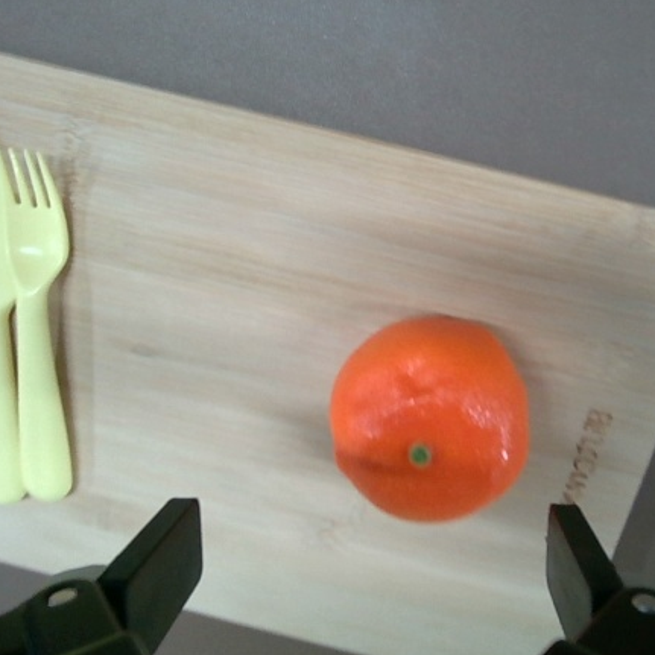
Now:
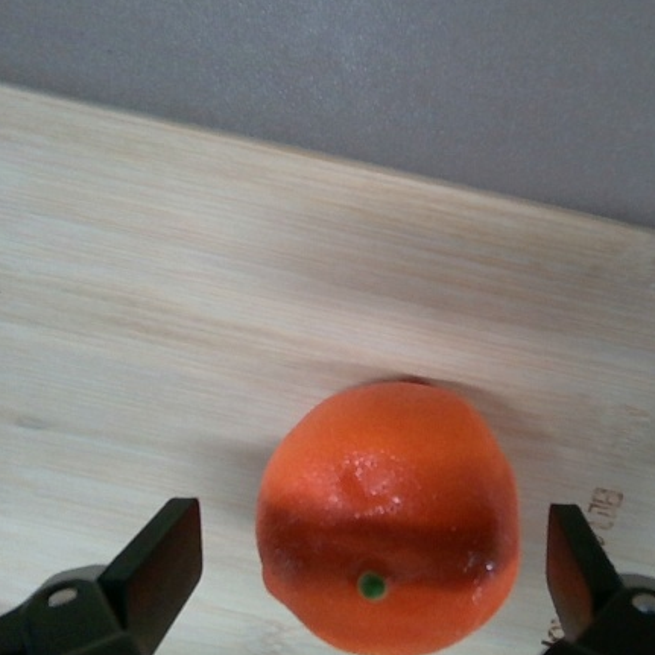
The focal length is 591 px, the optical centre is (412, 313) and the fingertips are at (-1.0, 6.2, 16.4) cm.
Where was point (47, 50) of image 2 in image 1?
[169, 60]
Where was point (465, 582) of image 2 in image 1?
[487, 459]
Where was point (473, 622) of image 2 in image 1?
[491, 493]
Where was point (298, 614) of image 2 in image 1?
[360, 485]
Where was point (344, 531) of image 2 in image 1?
[399, 414]
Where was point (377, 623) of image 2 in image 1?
[421, 486]
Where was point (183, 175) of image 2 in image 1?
[274, 156]
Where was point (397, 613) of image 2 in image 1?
[437, 479]
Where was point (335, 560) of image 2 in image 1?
[392, 435]
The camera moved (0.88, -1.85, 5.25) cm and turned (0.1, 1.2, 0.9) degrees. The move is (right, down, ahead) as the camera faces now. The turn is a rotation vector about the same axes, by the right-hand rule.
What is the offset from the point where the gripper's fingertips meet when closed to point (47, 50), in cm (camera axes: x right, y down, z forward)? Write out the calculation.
Match in image 1: (169, 60)
Lens distortion: small
With the camera's turn undone = (169, 60) rotated by (-0.1, -1.2, -0.9) degrees = (151, 63)
Shift in x = 151 - 47 = 104 px
Pixels from centre = 151 - 412 = -261 px
Depth = (focal length · move right - pixels from centre · move ahead) / shift = (591 · 0.88 - (-261) · 5.25) / 104 = (520.08 - (-1370.25)) / 104 = 1890.33 / 104 = 18.2 cm
Right of the camera ≈ -11.4 cm
Down from the camera ≈ -8.2 cm
Offset = (right, down, depth) - fingertips = (-11.4, -8.2, 18.2) - (-1.0, 6.2, 16.4) = (-10.4, -14.4, 1.8) cm
Would closing now pinch that exact spot? no
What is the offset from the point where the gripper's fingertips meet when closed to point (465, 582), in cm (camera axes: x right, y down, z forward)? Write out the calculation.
Match in image 1: (487, 459)
Lens distortion: small
With the camera's turn undone = (487, 459) rotated by (-0.1, -1.2, -0.9) degrees = (477, 459)
Shift in y = 459 - 582 = -123 px
Pixels from centre = 459 - 313 = 146 px
Depth = (focal length · move down - pixels from centre · move ahead) / shift = (591 · (-1.85) - 146 · 5.25) / (-123) = (-1093.35 - 766.5) / (-123) = -1859.85 / (-123) = 15.1 cm
Right of the camera = (x - centre x) · depth / focal length = (465 - 412) · 15.1 / 591 = 1.4 cm
Down from the camera = (y - centre y) · depth / focal length = (582 - 313) · 15.1 / 591 = 6.9 cm
Offset = (right, down, depth) - fingertips = (1.4, 6.9, 15.1) - (-1.0, 6.2, 16.4) = (2.4, 0.7, -1.3) cm
Would closing now pinch that exact spot? maybe
